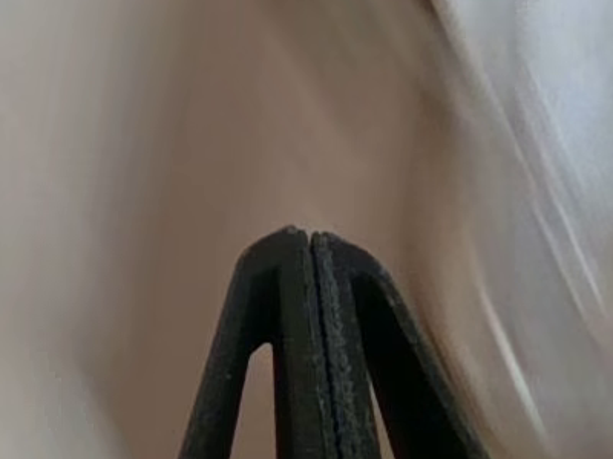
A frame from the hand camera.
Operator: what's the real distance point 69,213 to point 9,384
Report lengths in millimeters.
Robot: Looks like 63 mm.
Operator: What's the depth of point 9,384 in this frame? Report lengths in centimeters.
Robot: 31.8 cm from the camera.
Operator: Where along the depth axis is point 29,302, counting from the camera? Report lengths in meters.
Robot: 0.309 m.
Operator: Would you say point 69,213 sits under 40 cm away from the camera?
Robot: Yes
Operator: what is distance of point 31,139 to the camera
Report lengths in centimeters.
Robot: Roughly 29.0 cm from the viewpoint.
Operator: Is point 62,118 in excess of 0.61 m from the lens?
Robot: No
